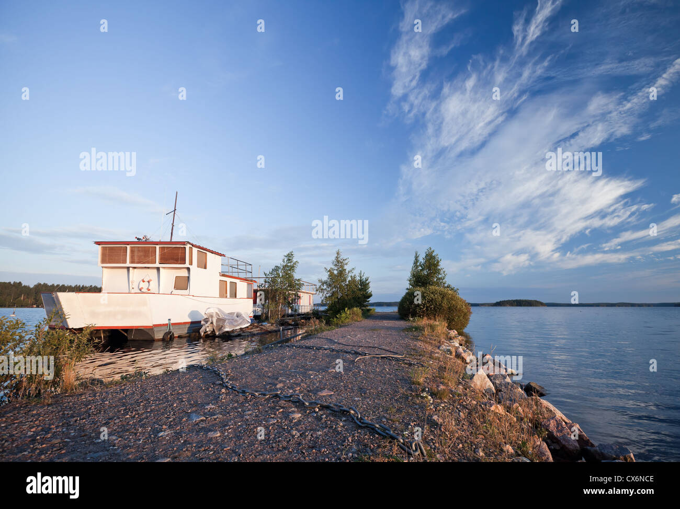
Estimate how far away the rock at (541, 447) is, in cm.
408.6
